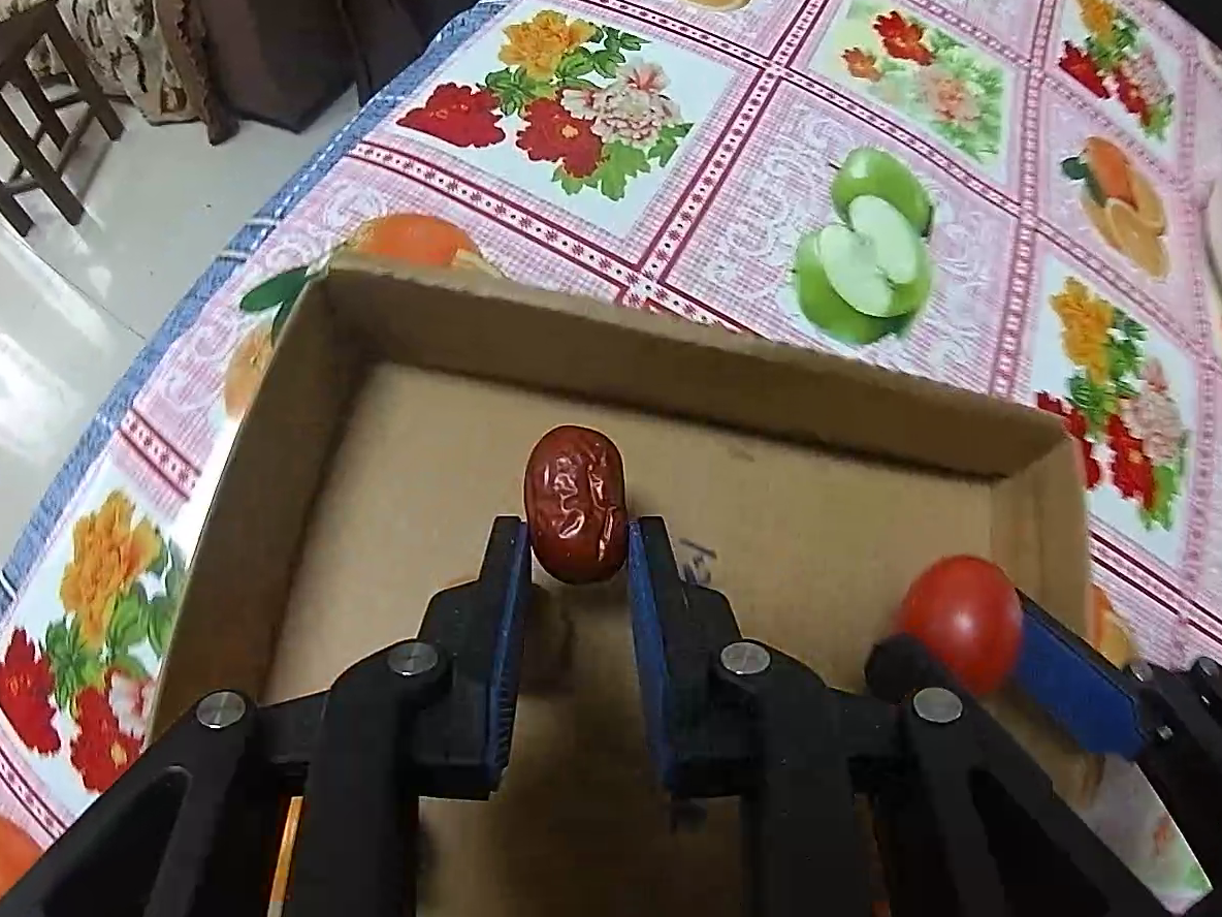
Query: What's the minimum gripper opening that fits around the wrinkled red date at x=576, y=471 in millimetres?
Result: 19 mm.
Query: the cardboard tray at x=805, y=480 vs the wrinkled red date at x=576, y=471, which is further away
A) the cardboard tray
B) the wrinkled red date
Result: A
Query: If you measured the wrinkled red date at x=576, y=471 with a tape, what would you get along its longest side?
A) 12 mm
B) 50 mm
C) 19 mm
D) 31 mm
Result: D
